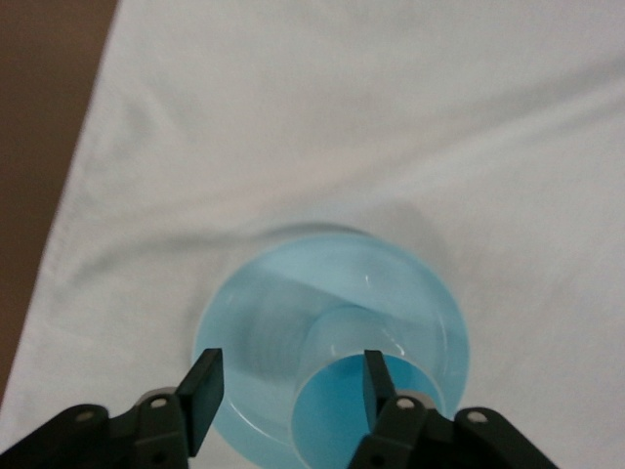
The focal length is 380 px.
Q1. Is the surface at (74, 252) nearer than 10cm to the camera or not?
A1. no

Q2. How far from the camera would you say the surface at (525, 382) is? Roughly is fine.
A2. approximately 27cm

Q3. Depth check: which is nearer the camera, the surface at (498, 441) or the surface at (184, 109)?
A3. the surface at (498, 441)

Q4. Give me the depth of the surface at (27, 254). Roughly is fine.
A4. approximately 24cm

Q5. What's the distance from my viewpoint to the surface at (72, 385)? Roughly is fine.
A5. approximately 26cm

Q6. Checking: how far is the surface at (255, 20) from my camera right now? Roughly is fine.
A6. approximately 22cm

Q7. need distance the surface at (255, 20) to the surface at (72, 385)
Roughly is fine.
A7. approximately 27cm

